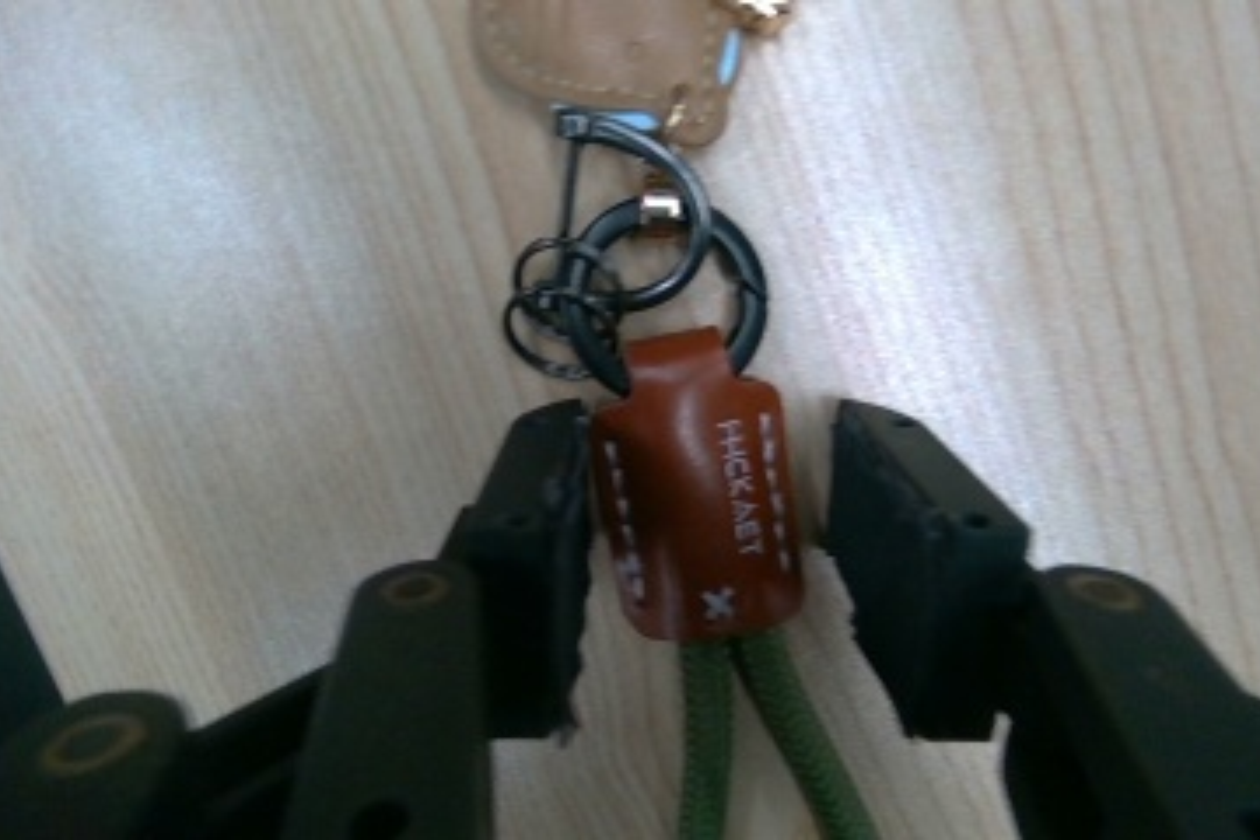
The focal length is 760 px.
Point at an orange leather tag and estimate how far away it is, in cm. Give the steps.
Location: (687, 442)
Opposite edges: (673, 333), (713, 635)
Span in pixels = √((713 - 673)² + (635 - 333)²) = 305 px
Real span ≈ 4.0 cm
Distance from the camera = focal length · real span / span in pixels = 760 · 4.0 / 305 = 10.0 cm
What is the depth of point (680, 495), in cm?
9.7
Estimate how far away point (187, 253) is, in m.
0.11
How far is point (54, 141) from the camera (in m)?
0.10
